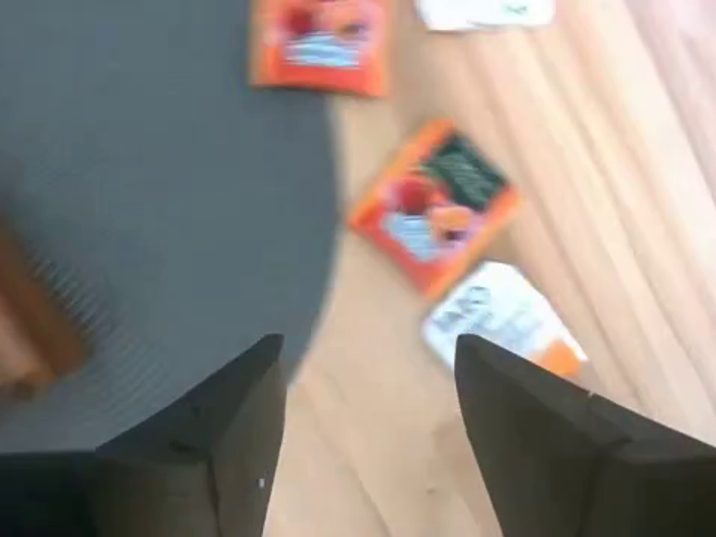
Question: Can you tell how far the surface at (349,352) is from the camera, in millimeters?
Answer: Roughly 262 millimeters.

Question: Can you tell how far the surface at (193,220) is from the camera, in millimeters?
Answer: Roughly 246 millimeters.

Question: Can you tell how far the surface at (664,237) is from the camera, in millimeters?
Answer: Roughly 284 millimeters.

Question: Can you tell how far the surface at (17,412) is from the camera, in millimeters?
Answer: Roughly 238 millimeters.

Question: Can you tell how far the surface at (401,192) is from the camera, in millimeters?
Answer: Roughly 257 millimeters.

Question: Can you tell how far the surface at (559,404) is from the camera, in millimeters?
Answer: Roughly 73 millimeters.

